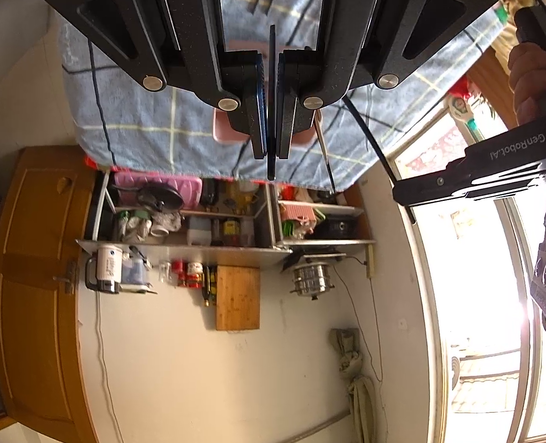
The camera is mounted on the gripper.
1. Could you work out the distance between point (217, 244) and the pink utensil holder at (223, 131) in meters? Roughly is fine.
1.3
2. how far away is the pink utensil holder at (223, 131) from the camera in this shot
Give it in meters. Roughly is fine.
0.3
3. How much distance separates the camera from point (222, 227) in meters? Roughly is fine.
1.6
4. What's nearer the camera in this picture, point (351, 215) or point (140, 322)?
point (140, 322)
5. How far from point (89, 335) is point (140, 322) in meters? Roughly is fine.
0.4
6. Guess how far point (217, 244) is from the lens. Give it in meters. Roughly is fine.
1.6
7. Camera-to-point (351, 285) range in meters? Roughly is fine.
1.8
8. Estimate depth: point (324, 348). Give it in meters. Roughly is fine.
1.7
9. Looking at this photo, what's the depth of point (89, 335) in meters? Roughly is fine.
1.1
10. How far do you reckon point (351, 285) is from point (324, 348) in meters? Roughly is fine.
0.5
